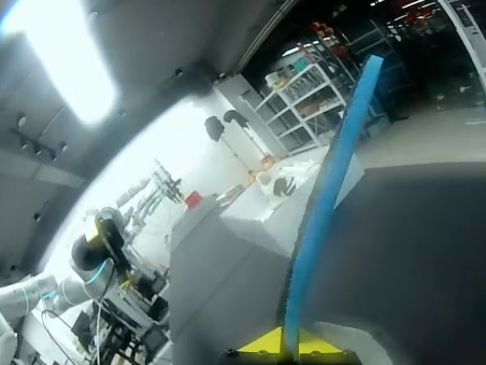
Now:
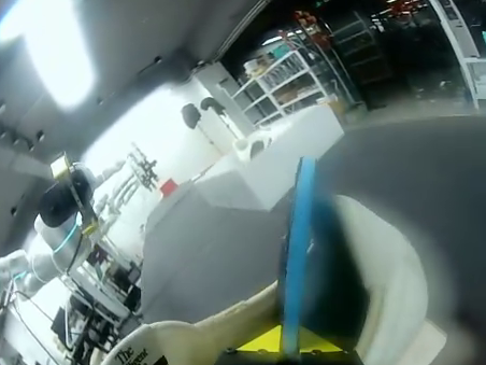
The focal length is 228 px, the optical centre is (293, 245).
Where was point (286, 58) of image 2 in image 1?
[306, 71]
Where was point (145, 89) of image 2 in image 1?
[168, 102]
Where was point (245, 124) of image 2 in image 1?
[269, 136]
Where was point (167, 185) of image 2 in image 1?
[191, 197]
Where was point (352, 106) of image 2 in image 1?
[374, 118]
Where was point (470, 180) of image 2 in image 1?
[472, 251]
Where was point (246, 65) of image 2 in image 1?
[267, 77]
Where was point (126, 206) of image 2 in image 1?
[150, 216]
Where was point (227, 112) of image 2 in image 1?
[250, 124]
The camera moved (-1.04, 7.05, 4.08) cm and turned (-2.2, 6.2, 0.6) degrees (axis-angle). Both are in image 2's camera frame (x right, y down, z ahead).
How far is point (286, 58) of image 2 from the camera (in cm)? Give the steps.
Same point in image 1: (306, 71)
Lens distortion: too large to triangulate
Estimated depth ≈ 258.9 cm
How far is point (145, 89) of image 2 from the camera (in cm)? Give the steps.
Same point in image 1: (168, 102)
Lens distortion: too large to triangulate
Estimated depth ≈ 306.8 cm
